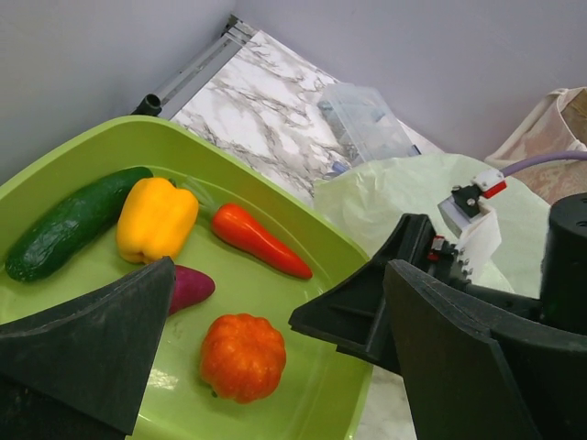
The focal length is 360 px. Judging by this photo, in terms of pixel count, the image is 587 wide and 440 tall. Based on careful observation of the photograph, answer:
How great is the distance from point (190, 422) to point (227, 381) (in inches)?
2.65

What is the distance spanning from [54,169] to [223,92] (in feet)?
1.070

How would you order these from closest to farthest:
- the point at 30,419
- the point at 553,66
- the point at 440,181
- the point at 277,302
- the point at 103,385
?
the point at 30,419
the point at 103,385
the point at 277,302
the point at 440,181
the point at 553,66

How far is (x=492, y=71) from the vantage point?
0.657 meters

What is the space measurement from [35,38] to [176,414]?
346 millimetres

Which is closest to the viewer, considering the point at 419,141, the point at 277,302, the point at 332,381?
the point at 332,381

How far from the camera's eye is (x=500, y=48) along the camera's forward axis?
0.626 m

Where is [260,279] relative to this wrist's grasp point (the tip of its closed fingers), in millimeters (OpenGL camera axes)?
(-36, -47, -281)

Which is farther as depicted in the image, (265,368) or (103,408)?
(265,368)

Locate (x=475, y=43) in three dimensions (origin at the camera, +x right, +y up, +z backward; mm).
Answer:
(321, 323, -634)

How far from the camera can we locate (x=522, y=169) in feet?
1.742

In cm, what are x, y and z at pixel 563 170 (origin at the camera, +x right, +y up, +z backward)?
(36.7, 7.5, -48.7)

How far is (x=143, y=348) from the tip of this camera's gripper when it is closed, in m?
0.058

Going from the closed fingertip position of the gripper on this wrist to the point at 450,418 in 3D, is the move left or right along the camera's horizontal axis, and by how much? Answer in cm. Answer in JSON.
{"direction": "right", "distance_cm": 4.5}

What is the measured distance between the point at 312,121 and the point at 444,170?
0.817 ft

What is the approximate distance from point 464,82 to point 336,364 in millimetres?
593

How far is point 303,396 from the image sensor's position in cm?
37.9

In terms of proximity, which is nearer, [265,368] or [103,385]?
[103,385]

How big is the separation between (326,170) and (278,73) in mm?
228

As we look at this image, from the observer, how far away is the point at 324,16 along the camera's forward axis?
2.242 ft

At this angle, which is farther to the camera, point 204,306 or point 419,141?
point 419,141

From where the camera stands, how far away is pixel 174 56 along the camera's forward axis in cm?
57.0

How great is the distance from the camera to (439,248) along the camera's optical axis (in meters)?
0.242

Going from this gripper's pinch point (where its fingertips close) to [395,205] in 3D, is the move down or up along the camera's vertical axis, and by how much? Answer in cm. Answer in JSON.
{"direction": "up", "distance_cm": 3.8}

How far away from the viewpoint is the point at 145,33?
1.481 ft

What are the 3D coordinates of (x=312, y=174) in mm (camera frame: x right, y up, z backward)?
(26, 79, -571)

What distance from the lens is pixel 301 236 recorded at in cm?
43.8
